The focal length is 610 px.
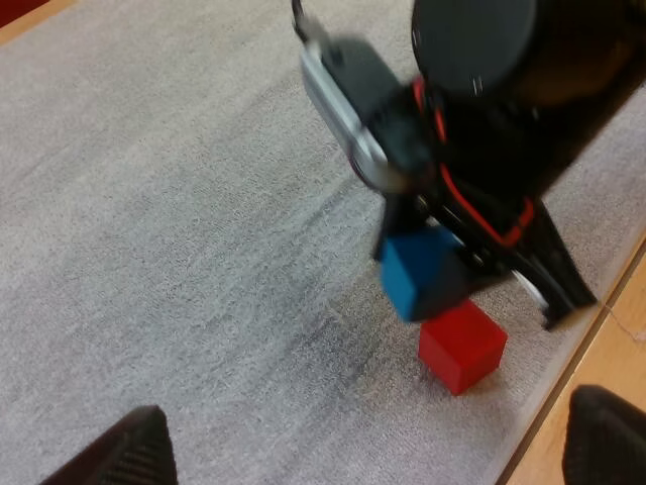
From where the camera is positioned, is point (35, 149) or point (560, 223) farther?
point (35, 149)

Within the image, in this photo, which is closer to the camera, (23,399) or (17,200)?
(23,399)

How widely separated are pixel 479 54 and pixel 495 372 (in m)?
0.262

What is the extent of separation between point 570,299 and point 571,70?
109 millimetres

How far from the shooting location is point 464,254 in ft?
1.013

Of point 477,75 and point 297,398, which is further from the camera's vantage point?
point 297,398

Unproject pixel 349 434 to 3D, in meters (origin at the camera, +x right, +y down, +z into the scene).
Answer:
(0.009, 0.116, 0.394)

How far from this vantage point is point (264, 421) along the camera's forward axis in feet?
1.320

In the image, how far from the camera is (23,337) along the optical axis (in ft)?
1.482

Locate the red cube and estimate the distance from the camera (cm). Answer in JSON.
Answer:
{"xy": [463, 347], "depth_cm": 38.3}

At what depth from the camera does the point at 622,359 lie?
1.370 feet

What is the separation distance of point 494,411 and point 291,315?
15.5 cm

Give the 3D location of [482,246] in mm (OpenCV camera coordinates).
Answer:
(70, -4, 293)

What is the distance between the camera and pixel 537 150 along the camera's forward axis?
25.6 centimetres

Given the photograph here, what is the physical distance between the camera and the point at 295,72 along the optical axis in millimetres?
631

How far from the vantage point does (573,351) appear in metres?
0.423

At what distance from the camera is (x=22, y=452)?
0.399 meters

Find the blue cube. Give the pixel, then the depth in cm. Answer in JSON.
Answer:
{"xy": [416, 274], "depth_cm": 33.9}

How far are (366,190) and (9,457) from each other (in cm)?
32.6
